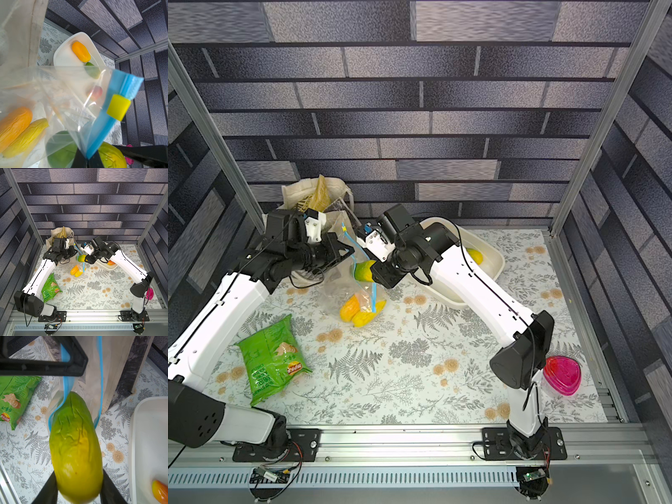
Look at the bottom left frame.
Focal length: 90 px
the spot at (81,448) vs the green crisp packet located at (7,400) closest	the spot at (81,448)
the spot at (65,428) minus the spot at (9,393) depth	-24 centimeters
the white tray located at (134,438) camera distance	28 centimeters
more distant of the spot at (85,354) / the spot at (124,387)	the spot at (124,387)
